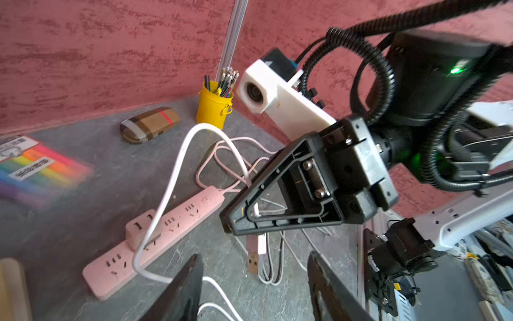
Prompt: In the wrist cam view, is the matte pink power strip up or down from where the gripper points, and by how much, in cm? Digits only. Use signs: + is down.
Response: 14.1

Prompt: Question for the scene: gripper goes 18 cm ahead in its facing direction — is the matte pink power strip still beyond it? Reply YES or NO.
Response: NO

Prompt: Sideways move to line up with the plug at (136, 228), please. Measure in cm. Digits only. Positive means right.
Response: -16.0

